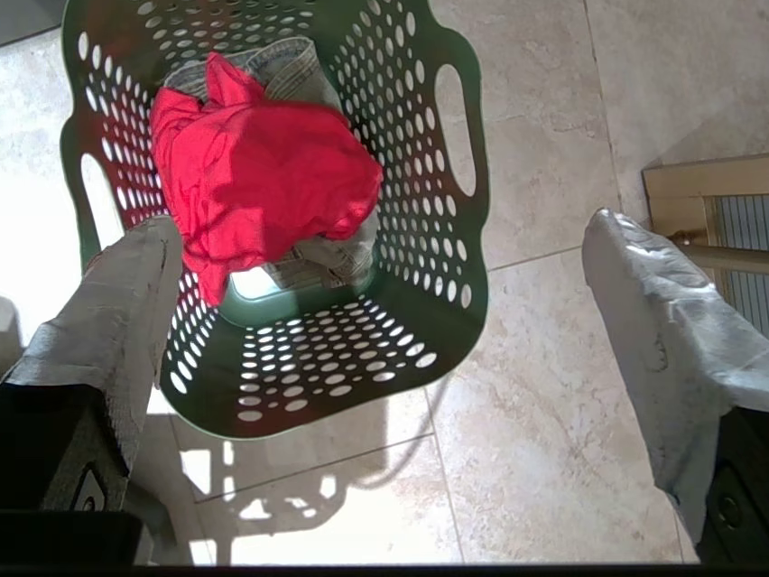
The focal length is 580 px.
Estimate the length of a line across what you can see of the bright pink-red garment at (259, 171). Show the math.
Real span ≈ 22.1 cm
Opposite edges: (206, 66), (295, 241)
Span in pixels = √((295 - 206)² + (241 - 66)²) = 196 px
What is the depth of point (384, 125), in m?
0.61
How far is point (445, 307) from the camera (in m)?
0.56
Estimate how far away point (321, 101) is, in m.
0.68
